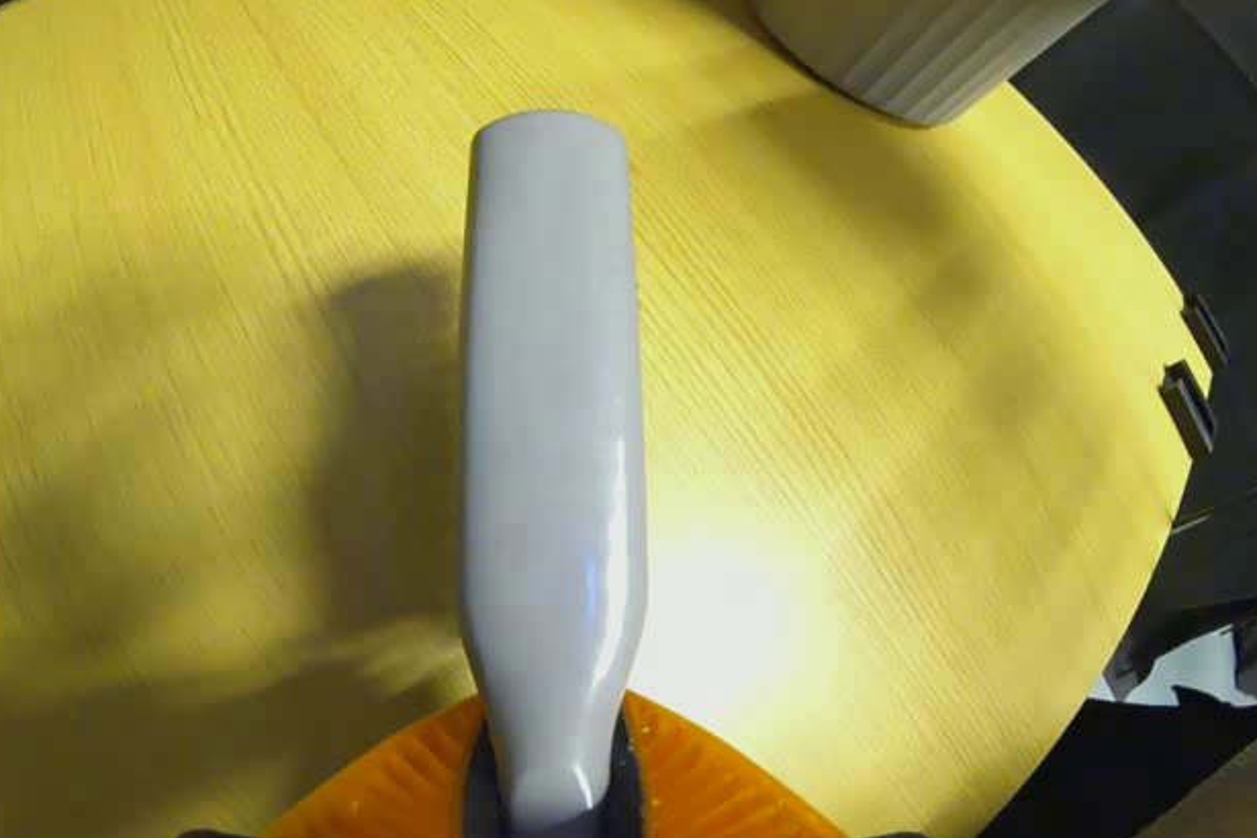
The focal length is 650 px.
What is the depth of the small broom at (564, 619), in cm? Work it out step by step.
Physical size ≈ 3.1 cm
Edges: (464, 619), (644, 619)
Size in pixels = 644 − 464 = 180 px
Distance = focal length × physical size / size in pixels = 650 × 3.1 / 180 = 11.2 cm
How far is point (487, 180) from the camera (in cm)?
12.8
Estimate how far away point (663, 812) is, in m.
0.084
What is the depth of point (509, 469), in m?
0.110
